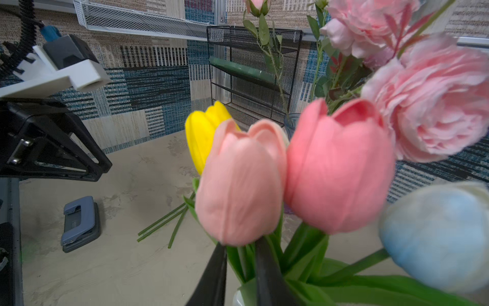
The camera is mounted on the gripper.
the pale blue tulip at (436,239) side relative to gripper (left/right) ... right
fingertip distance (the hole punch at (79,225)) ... 0.44 m
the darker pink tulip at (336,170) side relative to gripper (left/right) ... right
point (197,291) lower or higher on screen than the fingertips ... lower
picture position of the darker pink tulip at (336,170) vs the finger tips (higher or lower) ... higher
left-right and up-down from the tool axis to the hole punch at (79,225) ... left 0.34 m and down 0.20 m
